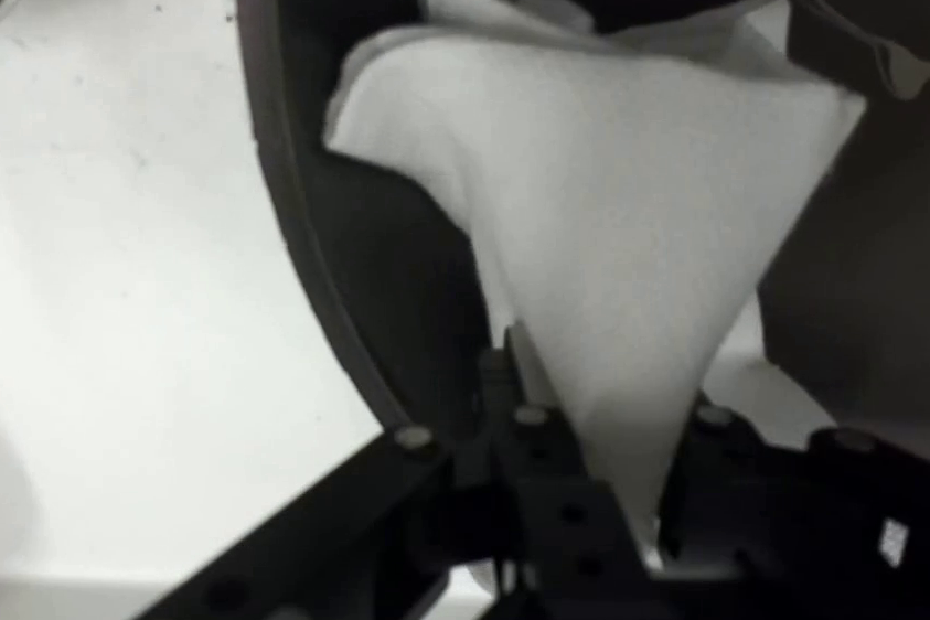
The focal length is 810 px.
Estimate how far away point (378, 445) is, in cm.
12.0
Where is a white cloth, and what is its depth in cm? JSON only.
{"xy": [620, 191], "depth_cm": 14.2}
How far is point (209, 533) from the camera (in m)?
0.285
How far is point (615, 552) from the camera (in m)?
0.091
